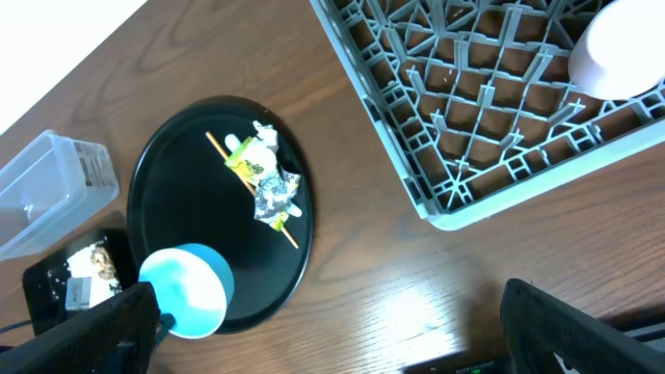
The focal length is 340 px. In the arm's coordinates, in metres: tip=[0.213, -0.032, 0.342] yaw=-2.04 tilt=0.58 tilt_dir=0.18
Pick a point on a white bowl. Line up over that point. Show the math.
White bowl: at (623, 47)
Where the gripper would land: (432, 222)
Error right in the picture ~ 0.149 m
Error up in the picture ~ 0.146 m
Picture right, in the arm's axes = (cos(yaw), sin(yaw)) = (cos(-2.04), sin(-2.04)) = (-0.452, -0.892)
Picture up, in the arm's axes = (-sin(yaw), cos(yaw)) = (0.892, -0.452)
Move = error right * picture right + error up * picture up = 0.149 * (-0.452, -0.892) + 0.146 * (0.892, -0.452) = (0.063, -0.199) m
Goal = tip + move = (0.213, -0.032) + (0.063, -0.199) = (0.276, -0.231) m
Length of the move = sqrt(0.063**2 + (-0.199)**2) = 0.209 m
Lined up already (within 0.02 m)? 0.209 >= 0.02, so no
